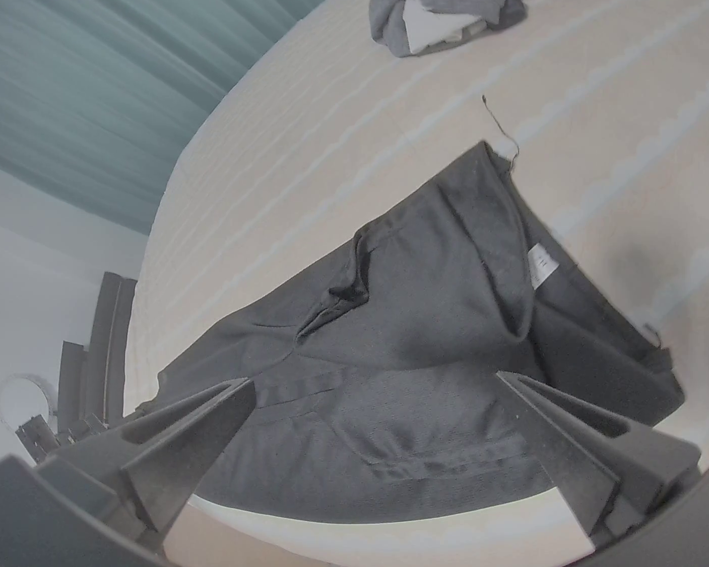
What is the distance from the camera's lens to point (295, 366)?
0.24 m

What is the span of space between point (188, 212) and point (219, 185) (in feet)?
0.65

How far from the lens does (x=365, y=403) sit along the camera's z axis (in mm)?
183

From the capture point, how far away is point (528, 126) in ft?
0.51

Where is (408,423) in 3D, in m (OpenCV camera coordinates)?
(0.034, 0.093, 0.162)

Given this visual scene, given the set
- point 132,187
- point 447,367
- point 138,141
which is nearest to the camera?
point 447,367

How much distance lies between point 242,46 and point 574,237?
5.311 feet

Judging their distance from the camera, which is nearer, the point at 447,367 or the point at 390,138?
the point at 447,367

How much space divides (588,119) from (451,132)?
0.12m

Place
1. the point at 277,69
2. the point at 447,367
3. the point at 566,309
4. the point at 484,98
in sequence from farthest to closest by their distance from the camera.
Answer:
the point at 277,69
the point at 484,98
the point at 447,367
the point at 566,309

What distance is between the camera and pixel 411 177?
0.21 meters

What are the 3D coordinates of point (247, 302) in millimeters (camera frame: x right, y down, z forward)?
(-137, 26, 324)

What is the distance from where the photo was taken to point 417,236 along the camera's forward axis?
194 mm

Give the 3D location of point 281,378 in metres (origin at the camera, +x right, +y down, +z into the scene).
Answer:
(-0.072, 0.094, 0.249)

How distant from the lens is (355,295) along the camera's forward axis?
0.21 meters

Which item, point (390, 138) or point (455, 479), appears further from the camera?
point (390, 138)

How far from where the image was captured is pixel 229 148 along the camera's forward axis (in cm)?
58.1

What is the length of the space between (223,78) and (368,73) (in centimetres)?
136.8

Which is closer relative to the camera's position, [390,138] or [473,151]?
[473,151]

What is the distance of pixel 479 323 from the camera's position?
152 mm

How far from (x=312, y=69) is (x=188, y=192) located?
555 millimetres

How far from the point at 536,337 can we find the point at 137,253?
2.82 meters

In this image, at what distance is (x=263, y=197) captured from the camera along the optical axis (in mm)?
370
